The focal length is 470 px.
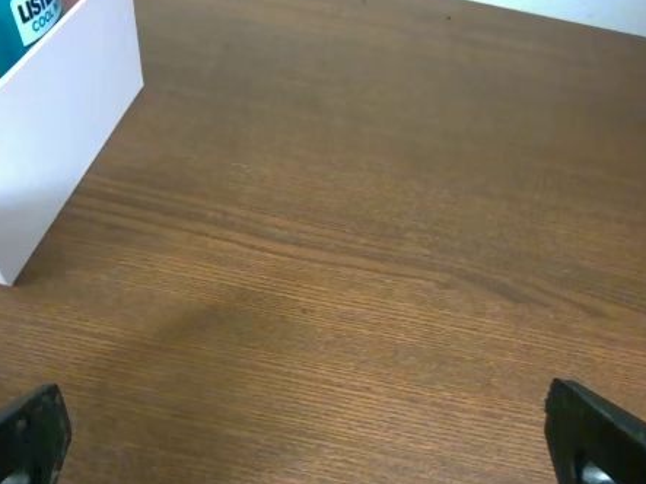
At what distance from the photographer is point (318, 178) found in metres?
0.33

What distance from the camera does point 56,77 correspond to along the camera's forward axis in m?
0.23

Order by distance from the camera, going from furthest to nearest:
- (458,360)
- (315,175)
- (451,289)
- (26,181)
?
(315,175) → (451,289) → (458,360) → (26,181)

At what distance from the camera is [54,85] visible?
23.1 centimetres

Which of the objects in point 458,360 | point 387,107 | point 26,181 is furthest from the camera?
point 387,107

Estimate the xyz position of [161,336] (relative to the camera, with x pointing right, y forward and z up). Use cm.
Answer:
(-8.2, 23.5, -4.8)

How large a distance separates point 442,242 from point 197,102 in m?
0.21

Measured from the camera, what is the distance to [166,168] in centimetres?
30.8

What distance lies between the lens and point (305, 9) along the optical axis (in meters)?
0.48

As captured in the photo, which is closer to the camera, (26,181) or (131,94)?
(26,181)

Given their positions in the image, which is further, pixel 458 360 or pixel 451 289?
pixel 451 289

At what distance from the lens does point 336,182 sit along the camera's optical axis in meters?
0.33

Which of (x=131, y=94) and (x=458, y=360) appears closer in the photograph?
(x=458, y=360)

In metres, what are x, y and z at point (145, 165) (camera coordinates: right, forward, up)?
(-0.118, 0.306, 0.051)

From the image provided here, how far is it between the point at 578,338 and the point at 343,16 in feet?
1.23

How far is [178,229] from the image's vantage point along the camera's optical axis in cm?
27.8

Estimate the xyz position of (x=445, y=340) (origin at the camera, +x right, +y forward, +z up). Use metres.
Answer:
(0.067, 0.265, -0.054)

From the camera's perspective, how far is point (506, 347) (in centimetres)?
26.9

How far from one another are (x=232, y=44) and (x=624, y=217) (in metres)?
0.35

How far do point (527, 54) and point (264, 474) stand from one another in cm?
48.2

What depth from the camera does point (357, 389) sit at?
0.779 ft

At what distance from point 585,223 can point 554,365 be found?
0.424ft

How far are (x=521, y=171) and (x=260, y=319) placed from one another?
0.24 metres
